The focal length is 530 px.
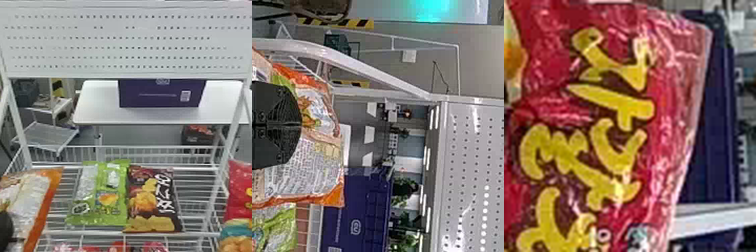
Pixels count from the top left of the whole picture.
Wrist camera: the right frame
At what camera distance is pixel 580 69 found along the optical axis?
0.248 meters

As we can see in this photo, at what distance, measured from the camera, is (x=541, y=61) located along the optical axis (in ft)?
0.827

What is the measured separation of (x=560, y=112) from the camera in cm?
24.3

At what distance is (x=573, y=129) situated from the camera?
0.241m

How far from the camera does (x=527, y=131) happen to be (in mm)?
241

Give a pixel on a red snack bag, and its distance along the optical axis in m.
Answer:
(575, 180), 0.239 m

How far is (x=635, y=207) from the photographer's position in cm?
24.4

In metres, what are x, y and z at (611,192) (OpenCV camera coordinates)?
(-0.007, 0.030, 0.240)

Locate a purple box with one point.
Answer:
(715, 127)

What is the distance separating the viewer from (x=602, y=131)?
242 millimetres

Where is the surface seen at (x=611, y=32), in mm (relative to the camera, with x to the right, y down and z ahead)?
(-8, -45, 251)

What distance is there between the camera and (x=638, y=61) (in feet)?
0.810
